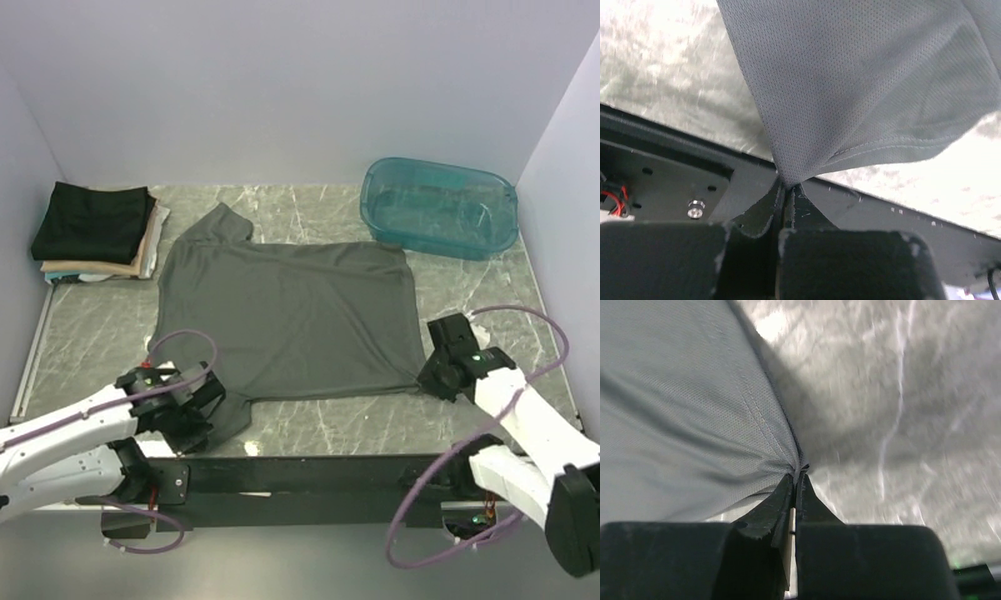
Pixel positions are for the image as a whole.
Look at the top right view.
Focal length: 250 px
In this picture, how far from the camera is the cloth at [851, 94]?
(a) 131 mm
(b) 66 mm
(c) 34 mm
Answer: a
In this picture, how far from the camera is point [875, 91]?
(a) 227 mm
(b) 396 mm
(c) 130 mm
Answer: c
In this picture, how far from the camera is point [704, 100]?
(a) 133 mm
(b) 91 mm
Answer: a
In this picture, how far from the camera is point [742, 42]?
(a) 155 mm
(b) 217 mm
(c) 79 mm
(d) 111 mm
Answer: d
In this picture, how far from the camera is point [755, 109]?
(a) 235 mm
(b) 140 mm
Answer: b
